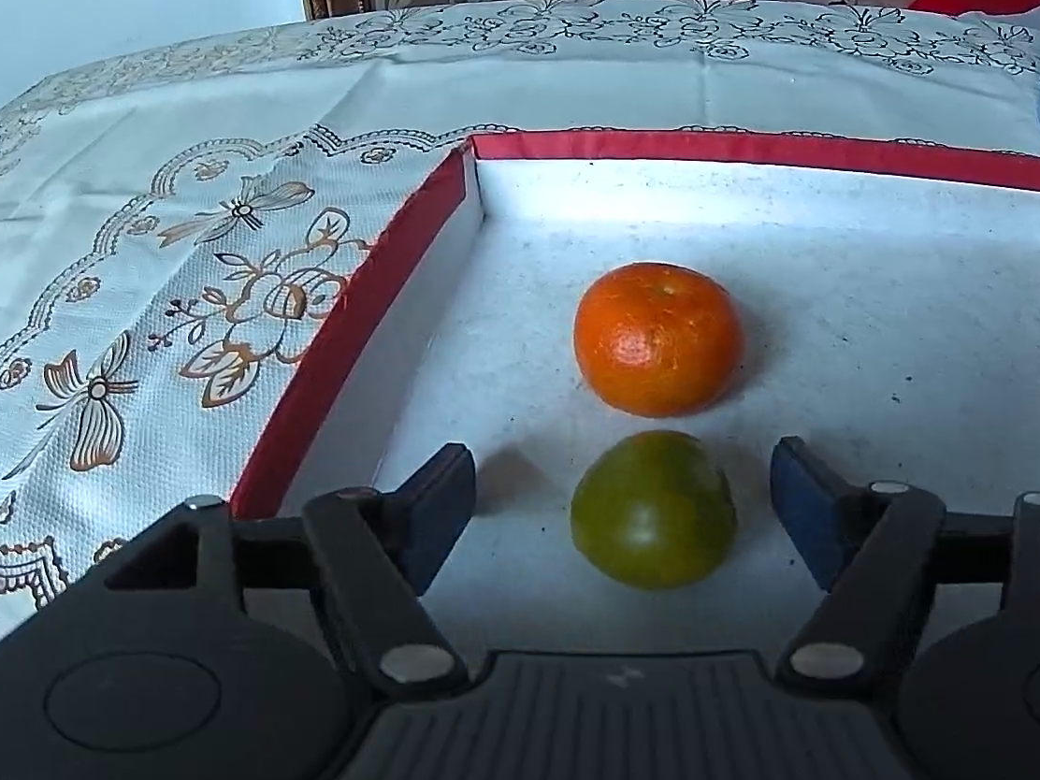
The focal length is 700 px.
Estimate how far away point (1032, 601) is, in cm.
6.2
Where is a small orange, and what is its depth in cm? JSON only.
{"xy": [659, 339], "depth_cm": 16.8}
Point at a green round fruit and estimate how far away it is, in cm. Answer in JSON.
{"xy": [655, 509], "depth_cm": 13.0}
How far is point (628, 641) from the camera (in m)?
0.136
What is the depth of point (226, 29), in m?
0.737
